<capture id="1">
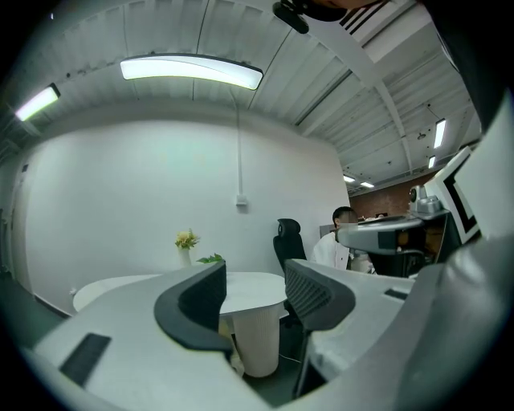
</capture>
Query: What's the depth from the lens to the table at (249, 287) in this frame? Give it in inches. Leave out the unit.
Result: 22.8
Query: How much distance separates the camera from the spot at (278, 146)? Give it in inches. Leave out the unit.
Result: 53.9
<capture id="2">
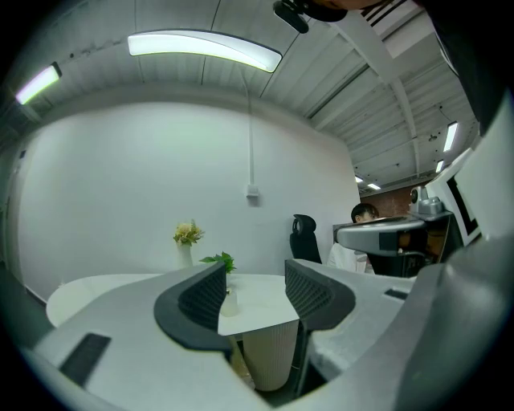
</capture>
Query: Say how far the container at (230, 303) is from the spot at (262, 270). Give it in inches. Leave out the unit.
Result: 22.6
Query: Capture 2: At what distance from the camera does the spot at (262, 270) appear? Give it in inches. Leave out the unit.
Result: 33.8
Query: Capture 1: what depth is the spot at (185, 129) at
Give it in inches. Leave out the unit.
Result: 37.8
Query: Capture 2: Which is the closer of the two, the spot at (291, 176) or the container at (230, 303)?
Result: container at (230, 303)
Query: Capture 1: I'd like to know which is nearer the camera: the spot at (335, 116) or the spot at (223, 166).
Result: spot at (223, 166)
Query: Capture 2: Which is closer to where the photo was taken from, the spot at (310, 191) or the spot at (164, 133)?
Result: spot at (164, 133)
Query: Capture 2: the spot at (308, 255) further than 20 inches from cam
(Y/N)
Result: Y
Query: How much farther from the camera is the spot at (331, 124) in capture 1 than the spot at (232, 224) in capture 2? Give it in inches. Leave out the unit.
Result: 30.4
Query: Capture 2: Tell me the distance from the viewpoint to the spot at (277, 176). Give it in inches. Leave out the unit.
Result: 40.9
